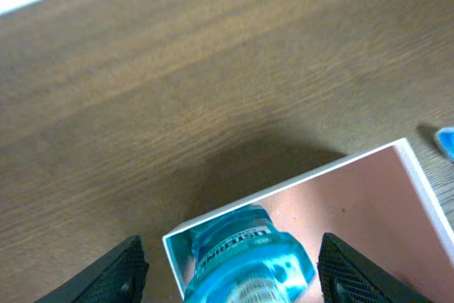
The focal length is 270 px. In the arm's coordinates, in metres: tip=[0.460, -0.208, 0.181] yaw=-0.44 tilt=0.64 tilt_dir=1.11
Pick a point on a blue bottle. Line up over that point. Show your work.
Blue bottle: at (255, 268)
Where the gripper would land: (231, 226)
Gap right in the picture ≈ 0.012 m
Gap up in the picture ≈ -0.016 m
Picture right, in the arm's axes = (cos(yaw), sin(yaw)) = (cos(-0.44), sin(-0.44)) = (0.905, -0.426)
Picture up, in the arm's axes = (-sin(yaw), cos(yaw)) = (0.426, 0.905)
Move = gap right × picture right + gap up × picture up = 0.012 × (0.905, -0.426) + (-0.016) × (0.426, 0.905) = (0.004, -0.020) m
New position = tip + move = (0.460, -0.208) + (0.004, -0.020) = (0.464, -0.228) m
Length of the move = √(0.004² + (-0.020)²) = 0.02040 m
Lined up to begin with (within 0.02 m)? 0.02040 ≥ 0.02, so no
